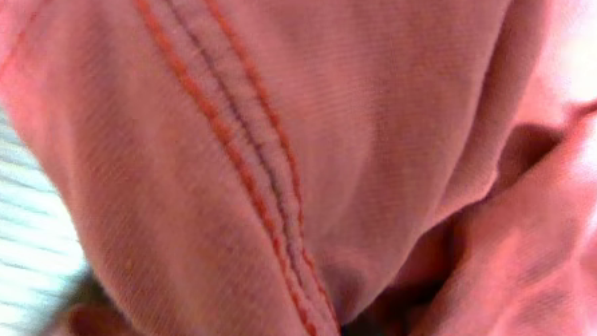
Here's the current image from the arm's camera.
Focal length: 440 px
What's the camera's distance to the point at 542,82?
5.8 inches.
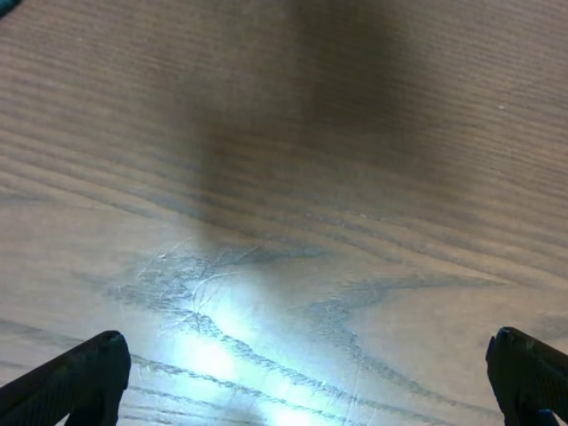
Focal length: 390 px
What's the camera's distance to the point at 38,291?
7.9 inches.
